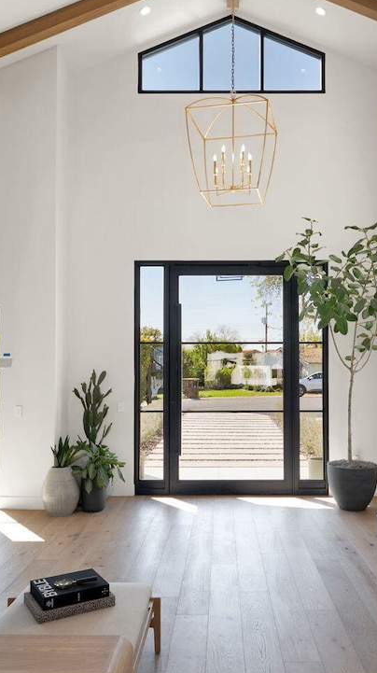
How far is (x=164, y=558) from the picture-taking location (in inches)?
190

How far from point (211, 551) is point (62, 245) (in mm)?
3383

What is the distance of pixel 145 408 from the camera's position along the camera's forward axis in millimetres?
7165

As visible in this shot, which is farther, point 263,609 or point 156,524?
point 156,524

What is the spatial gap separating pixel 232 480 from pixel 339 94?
13.3ft

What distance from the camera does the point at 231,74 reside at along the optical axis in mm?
7275

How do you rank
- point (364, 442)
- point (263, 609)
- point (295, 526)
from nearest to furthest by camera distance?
point (263, 609) < point (295, 526) < point (364, 442)

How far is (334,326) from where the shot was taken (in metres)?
6.06

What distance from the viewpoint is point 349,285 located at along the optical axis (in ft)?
20.3

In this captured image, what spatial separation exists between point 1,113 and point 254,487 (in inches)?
173

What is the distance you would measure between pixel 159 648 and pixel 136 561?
157cm

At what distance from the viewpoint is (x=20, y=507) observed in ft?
21.9

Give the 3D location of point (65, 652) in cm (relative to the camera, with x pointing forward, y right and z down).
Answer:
(228, -40, 102)

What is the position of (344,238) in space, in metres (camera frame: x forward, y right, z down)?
(7.09, 1.58, -0.99)

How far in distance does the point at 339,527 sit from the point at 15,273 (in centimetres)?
372

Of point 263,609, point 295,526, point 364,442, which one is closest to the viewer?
point 263,609

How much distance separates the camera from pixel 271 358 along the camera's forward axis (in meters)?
7.09

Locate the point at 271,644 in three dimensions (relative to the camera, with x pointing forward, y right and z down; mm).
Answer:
(3321, 394, 1468)

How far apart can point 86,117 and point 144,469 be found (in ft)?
11.9

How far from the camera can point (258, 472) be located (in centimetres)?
709

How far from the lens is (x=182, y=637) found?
11.2ft

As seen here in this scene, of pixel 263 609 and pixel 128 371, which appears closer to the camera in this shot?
pixel 263 609
